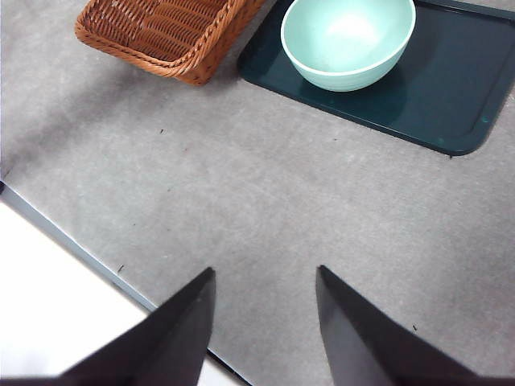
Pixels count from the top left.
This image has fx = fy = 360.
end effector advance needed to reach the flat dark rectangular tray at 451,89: 25.0cm
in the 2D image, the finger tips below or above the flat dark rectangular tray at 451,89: below
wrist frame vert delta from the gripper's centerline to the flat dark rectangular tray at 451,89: up 3.8cm
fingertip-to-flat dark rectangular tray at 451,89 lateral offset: right 17.5cm
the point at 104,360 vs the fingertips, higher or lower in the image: lower
